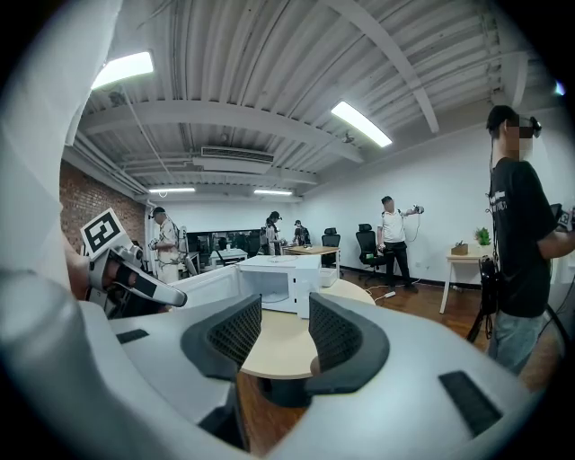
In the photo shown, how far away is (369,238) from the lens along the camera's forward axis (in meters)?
2.66

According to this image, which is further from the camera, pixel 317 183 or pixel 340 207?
pixel 317 183

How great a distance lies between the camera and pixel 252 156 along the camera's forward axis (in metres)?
2.49

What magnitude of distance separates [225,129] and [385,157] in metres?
3.21

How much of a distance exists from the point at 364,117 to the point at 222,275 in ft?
6.57

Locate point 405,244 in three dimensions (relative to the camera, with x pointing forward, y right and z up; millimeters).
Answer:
(1799, 1967, -275)

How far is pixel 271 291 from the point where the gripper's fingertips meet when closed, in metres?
0.79

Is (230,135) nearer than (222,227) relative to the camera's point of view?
Yes

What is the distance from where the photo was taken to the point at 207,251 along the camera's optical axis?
426.5 cm

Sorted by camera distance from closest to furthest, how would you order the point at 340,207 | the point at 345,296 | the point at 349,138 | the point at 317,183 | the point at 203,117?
1. the point at 345,296
2. the point at 203,117
3. the point at 349,138
4. the point at 340,207
5. the point at 317,183

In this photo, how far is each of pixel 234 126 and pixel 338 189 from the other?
299.6 cm

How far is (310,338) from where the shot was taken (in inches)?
17.32

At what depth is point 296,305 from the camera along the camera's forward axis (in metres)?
0.60

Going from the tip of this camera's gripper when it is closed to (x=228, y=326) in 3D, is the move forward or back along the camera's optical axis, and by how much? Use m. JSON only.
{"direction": "back", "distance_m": 0.041}

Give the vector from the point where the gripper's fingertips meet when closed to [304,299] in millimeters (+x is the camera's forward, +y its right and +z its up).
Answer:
(455, 88, -266)

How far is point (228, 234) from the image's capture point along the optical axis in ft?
14.97

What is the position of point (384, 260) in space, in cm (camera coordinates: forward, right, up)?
(221.4, 188.5, -62.7)

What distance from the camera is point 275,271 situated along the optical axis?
0.64 m

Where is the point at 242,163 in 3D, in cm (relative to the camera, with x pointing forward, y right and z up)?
(266.2, -93.4, 136.9)

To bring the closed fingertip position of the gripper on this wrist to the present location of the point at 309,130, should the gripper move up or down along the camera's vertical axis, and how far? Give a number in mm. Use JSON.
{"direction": "up", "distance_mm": 1762}

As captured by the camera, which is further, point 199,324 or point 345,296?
point 345,296

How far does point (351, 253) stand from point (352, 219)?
2.942ft

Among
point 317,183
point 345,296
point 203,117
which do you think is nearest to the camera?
point 345,296

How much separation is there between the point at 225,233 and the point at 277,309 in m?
4.41

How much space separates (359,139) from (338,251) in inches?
97.30

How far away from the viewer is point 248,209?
15.880ft

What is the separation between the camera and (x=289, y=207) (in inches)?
215.91
